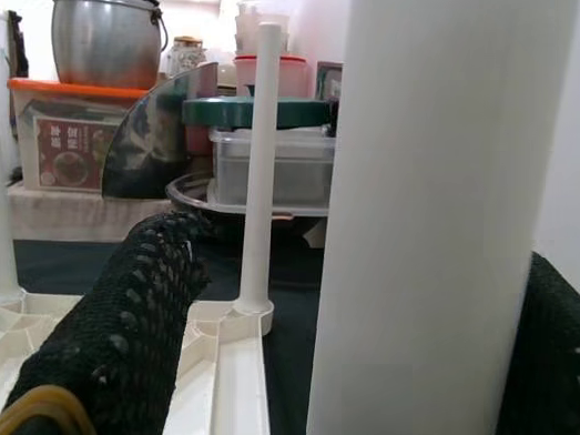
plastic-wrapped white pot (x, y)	Plastic-wrapped white pot not found
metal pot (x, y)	x=105, y=31
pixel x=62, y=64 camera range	1.07 meters
